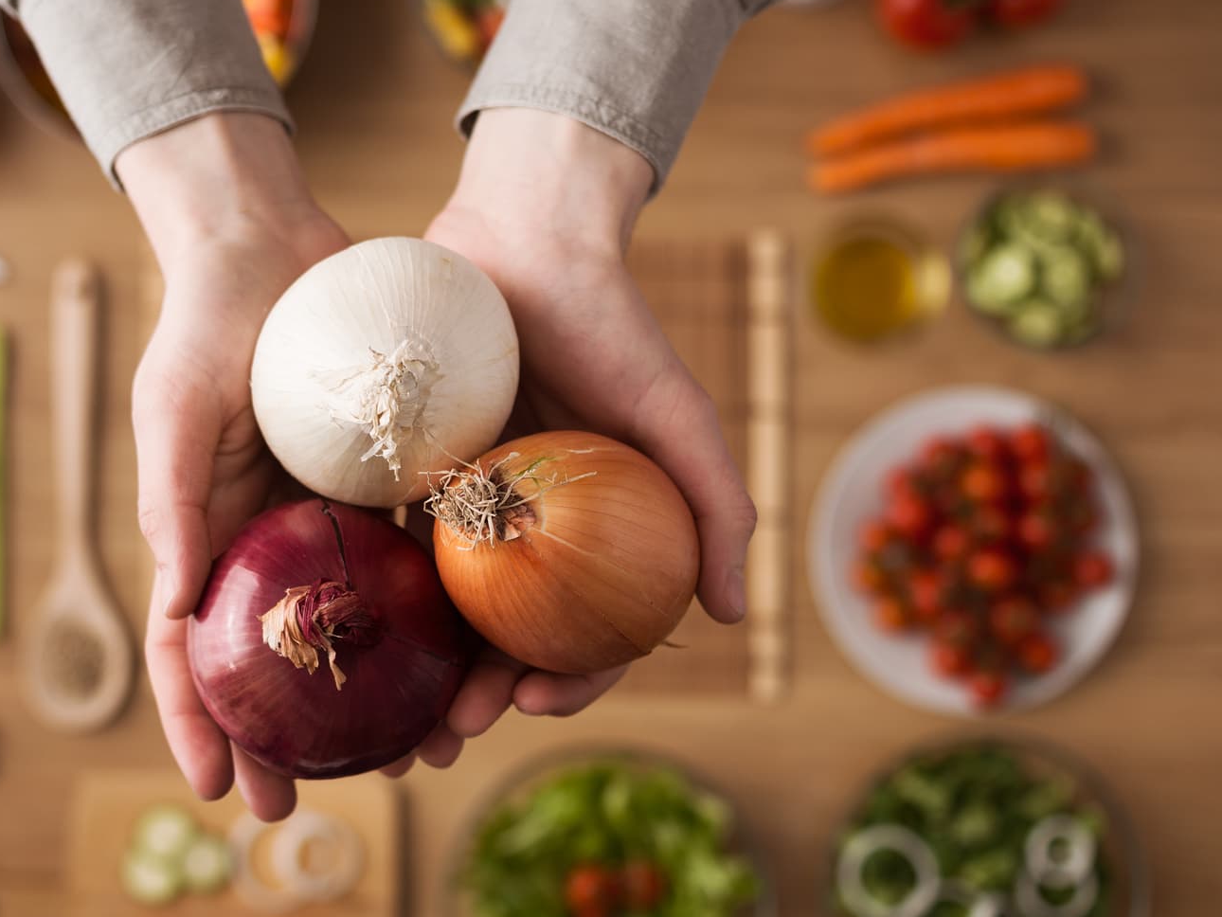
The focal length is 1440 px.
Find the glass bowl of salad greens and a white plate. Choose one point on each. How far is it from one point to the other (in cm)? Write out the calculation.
Glass bowl of salad greens: pixel (607, 911), depth ~ 89.7 cm
White plate: pixel (869, 500), depth ~ 90.5 cm
Difference across the image ~ 30.4 cm
Depth difference = 90.5 - 89.7 = 0.8 cm
Total distance = sqrt(difference across the image**2 + depth difference**2) = sqrt(30.4**2 + 0.8**2) = 30.4 cm
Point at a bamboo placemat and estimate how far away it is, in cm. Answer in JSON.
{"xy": [753, 419], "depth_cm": 90.6}
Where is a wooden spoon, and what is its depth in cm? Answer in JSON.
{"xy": [79, 585], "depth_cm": 91.7}
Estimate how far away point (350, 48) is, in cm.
92.1
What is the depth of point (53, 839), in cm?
93.6
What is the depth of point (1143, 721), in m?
0.92
